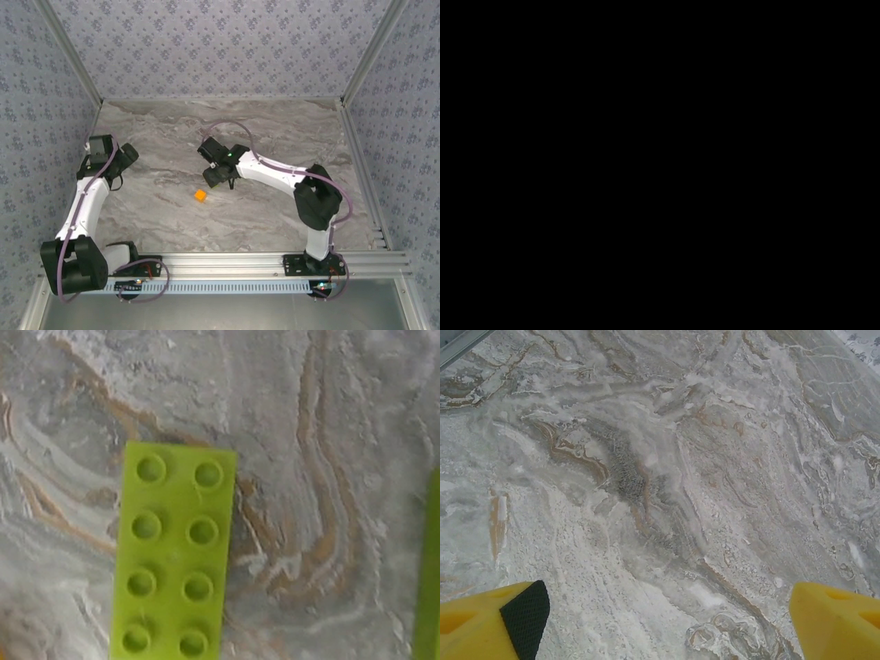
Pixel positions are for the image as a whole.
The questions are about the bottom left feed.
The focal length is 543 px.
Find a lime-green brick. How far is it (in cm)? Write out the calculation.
Position in the image: (173, 552)
Opposite edges: (117, 550), (227, 560)
Size in the image = √((227 − 117)² + (560 − 550)²) = 110 px
True size ≈ 3.1 cm
Depth = focal length × true size ÷ size in the image = 543 × 3.1 ÷ 110 = 15.3 cm
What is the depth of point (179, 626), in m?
0.155
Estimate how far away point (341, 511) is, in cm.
17.6
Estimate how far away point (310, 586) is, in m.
0.177
